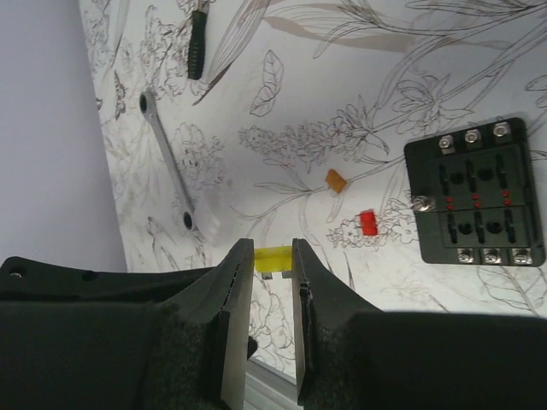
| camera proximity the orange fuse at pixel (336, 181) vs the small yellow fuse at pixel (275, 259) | the small yellow fuse |
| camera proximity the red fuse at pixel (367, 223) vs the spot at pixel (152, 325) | the spot at pixel (152, 325) |
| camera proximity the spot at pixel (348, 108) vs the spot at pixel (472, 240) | the spot at pixel (472, 240) |
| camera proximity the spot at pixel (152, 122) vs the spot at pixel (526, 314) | the spot at pixel (526, 314) |
